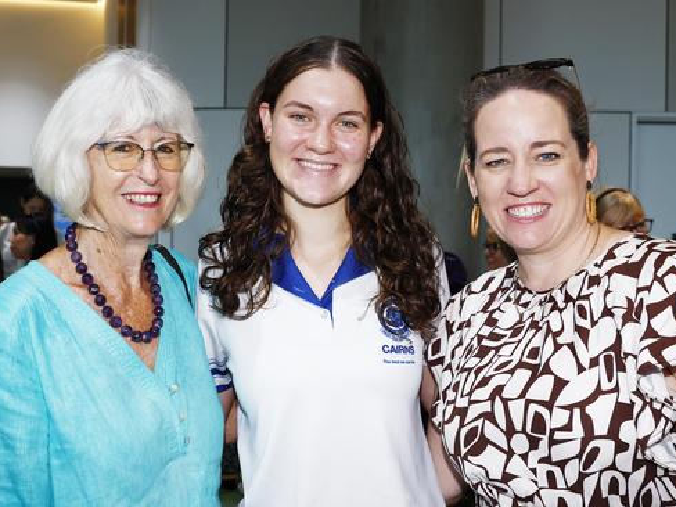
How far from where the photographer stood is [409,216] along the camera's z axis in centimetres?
241

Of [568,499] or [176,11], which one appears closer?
[568,499]

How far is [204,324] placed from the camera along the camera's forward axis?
2.14 metres

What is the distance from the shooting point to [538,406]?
1.65 m

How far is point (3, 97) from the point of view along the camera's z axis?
9993mm

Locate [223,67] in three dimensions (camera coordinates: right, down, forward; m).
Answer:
(-0.91, -1.49, 6.59)

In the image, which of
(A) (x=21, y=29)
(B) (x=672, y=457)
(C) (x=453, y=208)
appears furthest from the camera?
(A) (x=21, y=29)

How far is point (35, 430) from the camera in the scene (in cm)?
157

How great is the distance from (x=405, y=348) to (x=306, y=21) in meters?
5.01

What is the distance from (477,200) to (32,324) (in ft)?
3.41

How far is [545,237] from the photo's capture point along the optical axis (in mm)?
1813

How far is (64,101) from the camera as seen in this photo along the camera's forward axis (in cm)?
175

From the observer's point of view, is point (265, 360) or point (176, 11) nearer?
point (265, 360)

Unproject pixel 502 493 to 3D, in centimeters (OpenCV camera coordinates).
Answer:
(35, 51, 174)

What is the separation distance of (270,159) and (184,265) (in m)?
0.37

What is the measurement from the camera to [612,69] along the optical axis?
648cm

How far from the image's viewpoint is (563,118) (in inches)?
71.3

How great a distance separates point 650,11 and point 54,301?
6038 mm

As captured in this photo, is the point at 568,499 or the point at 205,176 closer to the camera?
the point at 568,499

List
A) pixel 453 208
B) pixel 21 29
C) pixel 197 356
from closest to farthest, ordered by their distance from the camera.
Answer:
pixel 197 356
pixel 453 208
pixel 21 29

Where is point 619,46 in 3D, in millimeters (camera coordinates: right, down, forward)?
(2229, -1637, 6490)

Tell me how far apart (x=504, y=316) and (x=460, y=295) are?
25 cm

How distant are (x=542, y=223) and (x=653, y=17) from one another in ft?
17.7
